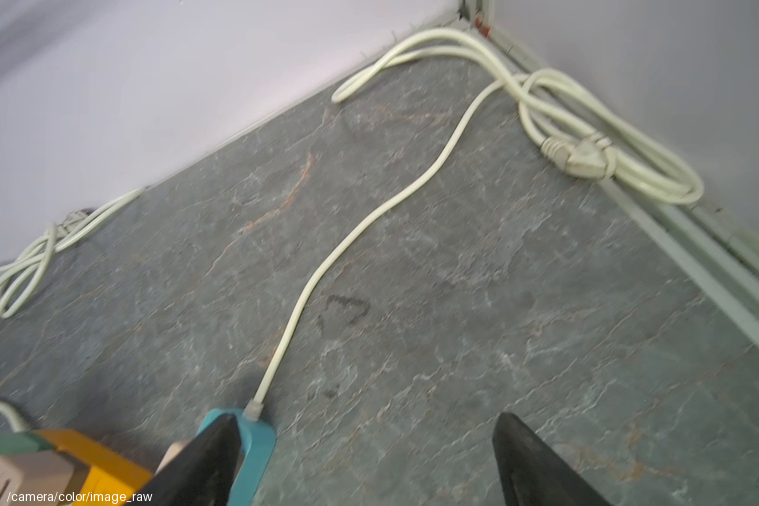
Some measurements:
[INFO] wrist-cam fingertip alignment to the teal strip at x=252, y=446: Left 0.077 m; down 0.117 m
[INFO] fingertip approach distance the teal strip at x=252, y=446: 0.072 m
